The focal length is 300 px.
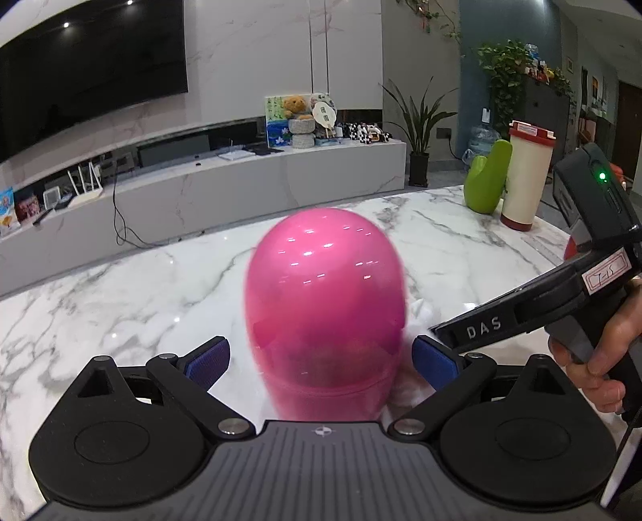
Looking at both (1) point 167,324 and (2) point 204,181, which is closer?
(1) point 167,324

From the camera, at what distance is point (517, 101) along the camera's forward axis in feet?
6.06

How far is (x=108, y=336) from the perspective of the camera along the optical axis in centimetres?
27.3

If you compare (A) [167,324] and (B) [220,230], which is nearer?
(A) [167,324]

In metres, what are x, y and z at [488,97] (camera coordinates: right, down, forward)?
(1.386, -1.429, 1.929)

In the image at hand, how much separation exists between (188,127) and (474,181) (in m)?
1.44

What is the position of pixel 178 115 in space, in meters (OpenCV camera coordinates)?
(-0.753, -0.801, 1.287)

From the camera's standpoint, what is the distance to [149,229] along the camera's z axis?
4.183 feet

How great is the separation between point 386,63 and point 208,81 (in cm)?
110.7

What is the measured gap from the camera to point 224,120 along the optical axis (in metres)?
1.42

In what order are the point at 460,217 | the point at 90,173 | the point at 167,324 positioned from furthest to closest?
the point at 90,173, the point at 460,217, the point at 167,324

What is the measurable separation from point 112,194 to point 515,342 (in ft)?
4.96

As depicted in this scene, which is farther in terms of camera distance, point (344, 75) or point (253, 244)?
point (344, 75)

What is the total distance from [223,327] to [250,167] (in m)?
1.23

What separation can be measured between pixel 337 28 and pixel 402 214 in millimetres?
1573

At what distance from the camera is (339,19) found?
1.32 meters

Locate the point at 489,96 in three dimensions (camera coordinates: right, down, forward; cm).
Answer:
(140.2, -144.1, 192.2)

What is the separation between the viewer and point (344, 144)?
1.54m

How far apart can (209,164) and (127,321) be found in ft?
4.06

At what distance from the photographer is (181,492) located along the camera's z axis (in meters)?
0.04

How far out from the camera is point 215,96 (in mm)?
1322

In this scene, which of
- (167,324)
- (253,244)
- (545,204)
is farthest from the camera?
(545,204)

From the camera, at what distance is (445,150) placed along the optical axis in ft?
6.86
